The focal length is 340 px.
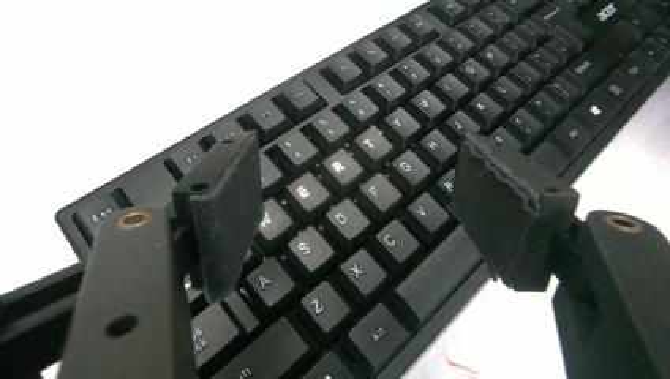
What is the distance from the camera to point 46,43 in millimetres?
185

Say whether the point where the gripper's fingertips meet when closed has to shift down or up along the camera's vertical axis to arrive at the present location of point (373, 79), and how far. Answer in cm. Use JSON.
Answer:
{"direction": "up", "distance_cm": 5.1}

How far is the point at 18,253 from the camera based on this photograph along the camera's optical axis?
0.446ft

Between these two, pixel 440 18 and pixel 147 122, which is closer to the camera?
pixel 147 122

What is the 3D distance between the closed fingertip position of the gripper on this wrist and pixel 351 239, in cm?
3.4

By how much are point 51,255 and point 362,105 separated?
145 mm

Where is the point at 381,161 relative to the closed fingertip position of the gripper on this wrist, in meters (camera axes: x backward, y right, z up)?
(-0.043, 0.016, 0.008)

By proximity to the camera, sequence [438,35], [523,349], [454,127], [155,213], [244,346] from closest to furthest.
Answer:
[155,213] → [244,346] → [523,349] → [454,127] → [438,35]

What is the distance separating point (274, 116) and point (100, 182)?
0.274 feet

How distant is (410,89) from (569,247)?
125 millimetres

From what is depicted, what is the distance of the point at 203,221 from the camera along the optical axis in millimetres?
75

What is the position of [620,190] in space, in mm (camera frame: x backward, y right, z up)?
(-182, 152, 0)

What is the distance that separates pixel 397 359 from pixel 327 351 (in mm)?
25

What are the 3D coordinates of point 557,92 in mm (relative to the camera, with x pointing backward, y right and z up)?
(-181, 118, 52)

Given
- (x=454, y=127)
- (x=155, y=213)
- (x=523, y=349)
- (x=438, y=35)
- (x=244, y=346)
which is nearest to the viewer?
(x=155, y=213)

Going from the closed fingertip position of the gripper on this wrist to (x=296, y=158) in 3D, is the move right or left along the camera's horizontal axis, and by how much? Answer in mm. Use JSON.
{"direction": "left", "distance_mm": 21}

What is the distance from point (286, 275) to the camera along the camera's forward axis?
0.408ft

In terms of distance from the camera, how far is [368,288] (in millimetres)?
126

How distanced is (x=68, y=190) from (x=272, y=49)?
12.7 centimetres

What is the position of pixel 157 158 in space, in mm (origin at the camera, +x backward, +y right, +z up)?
(-142, -74, 13)

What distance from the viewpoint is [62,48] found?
0.605 feet

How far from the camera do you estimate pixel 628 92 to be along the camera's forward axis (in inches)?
7.42

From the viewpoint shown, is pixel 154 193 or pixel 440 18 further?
pixel 440 18

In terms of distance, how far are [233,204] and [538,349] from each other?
0.14m

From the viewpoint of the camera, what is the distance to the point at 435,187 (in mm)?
148

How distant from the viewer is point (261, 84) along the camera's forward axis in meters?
0.19

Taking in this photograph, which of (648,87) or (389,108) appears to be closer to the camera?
(389,108)
